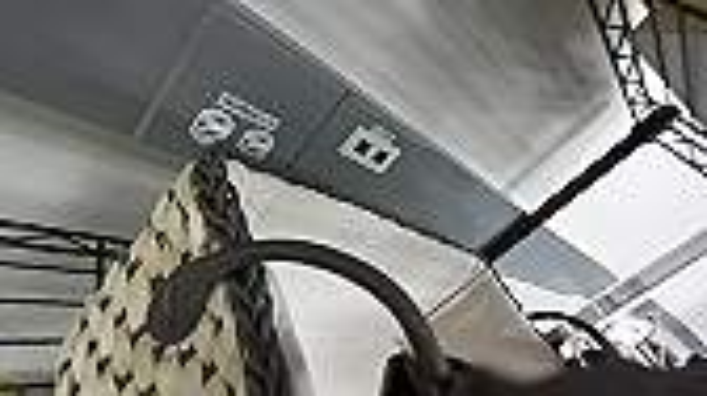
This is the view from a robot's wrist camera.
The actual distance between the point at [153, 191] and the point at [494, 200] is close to 44.9 cm.
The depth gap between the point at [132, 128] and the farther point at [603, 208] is 54.9 cm.
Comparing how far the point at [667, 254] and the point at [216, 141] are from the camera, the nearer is the point at [216, 141].
